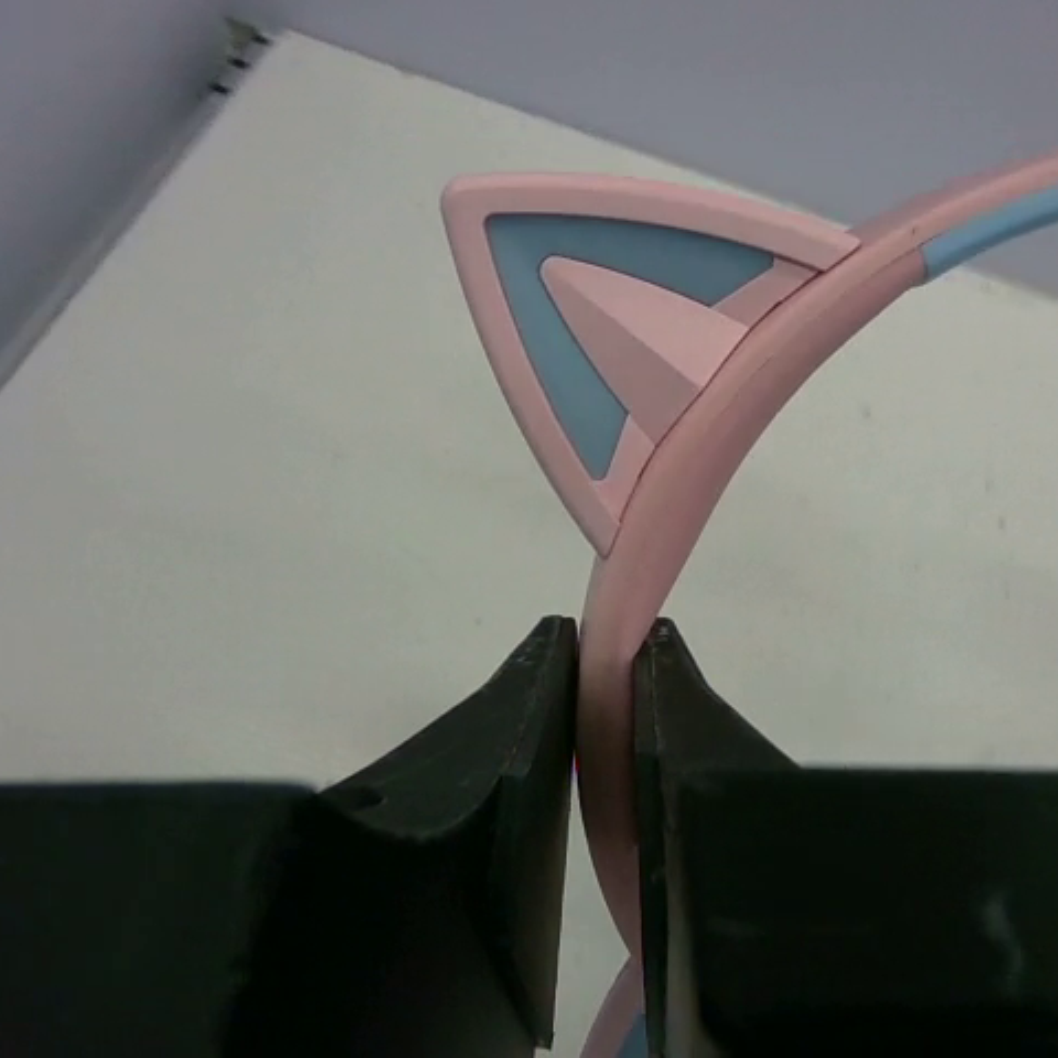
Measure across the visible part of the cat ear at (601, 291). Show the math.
Actual span ≈ 4.0 cm
Opposite edges: (464, 178), (709, 380)
Span in the image = sqrt((709 - 464)^2 + (380 - 178)^2) = 318 px
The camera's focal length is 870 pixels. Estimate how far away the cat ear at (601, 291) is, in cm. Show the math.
Depth = focal length * actual span / span in the image = 870 * 4.0 / 318 = 10.9 cm
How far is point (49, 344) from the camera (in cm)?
47.3
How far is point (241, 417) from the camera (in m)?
0.475
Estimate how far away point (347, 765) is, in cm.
40.8
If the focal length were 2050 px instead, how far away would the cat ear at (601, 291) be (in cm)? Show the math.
Depth = focal length * actual span / span in the image = 2050 * 4.0 / 318 = 25.8 cm
